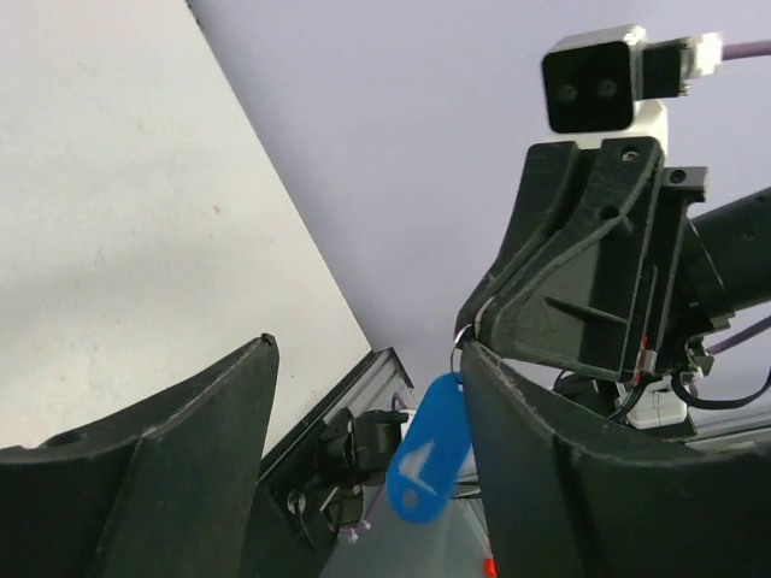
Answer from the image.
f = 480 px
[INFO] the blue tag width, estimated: 20 millimetres
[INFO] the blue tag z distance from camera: 150 millimetres
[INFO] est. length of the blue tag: 48 millimetres
